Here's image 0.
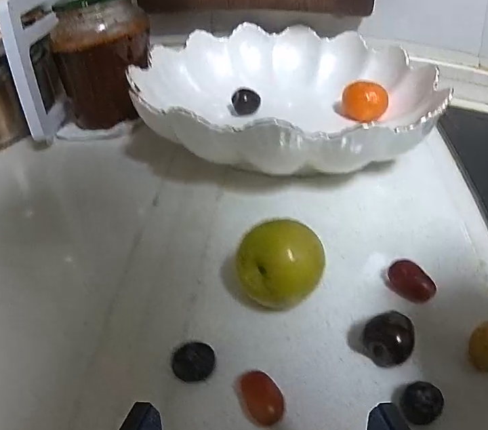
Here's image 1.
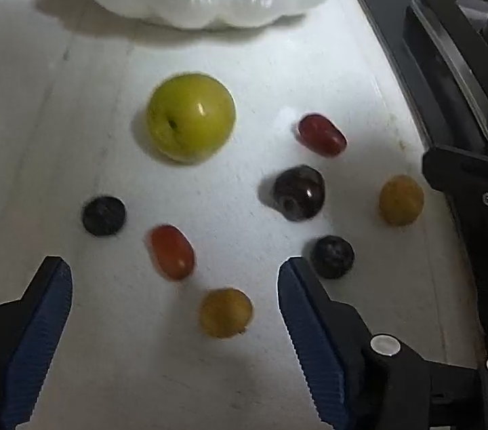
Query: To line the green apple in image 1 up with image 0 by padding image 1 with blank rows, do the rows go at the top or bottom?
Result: top
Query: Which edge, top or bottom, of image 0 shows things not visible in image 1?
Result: top
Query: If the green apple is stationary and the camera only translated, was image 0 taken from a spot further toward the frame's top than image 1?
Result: yes
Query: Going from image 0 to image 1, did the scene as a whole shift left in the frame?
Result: yes
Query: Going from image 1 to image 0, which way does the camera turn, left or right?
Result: left
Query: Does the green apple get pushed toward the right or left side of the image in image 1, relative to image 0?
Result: left
